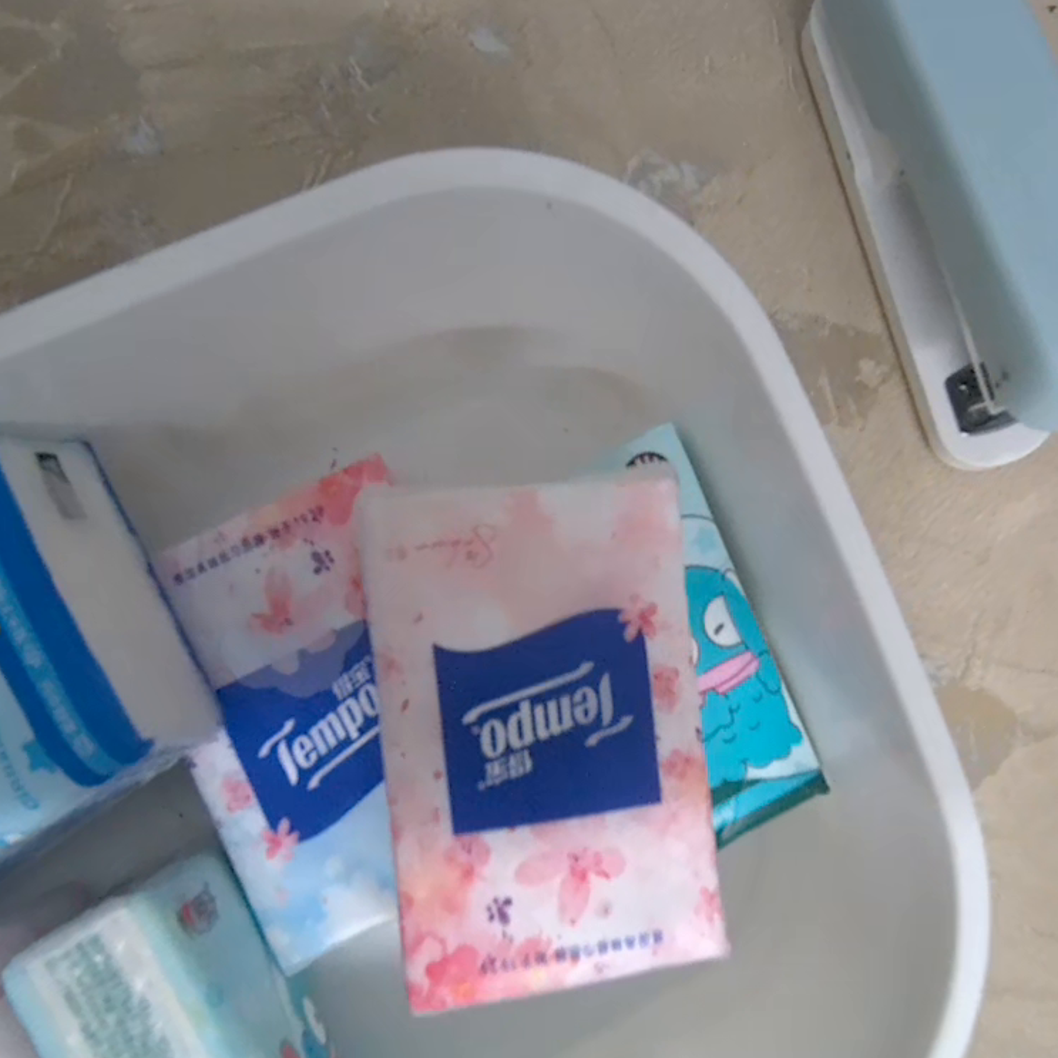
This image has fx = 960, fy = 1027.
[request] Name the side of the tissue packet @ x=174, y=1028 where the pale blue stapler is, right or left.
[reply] right
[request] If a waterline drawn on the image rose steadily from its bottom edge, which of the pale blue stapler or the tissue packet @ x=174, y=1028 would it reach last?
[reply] the pale blue stapler
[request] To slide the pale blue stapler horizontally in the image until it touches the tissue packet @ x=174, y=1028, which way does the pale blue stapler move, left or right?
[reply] left
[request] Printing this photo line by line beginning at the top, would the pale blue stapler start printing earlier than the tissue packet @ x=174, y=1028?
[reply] yes
